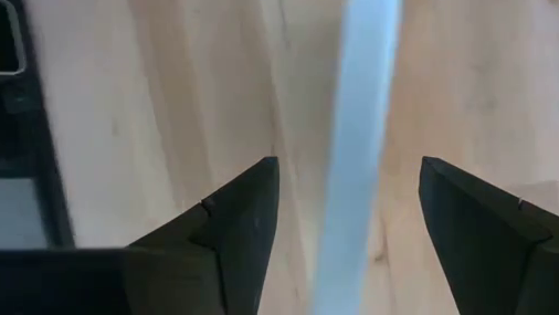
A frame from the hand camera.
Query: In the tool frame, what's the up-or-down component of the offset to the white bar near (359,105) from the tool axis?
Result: Up by 0.9 inches.
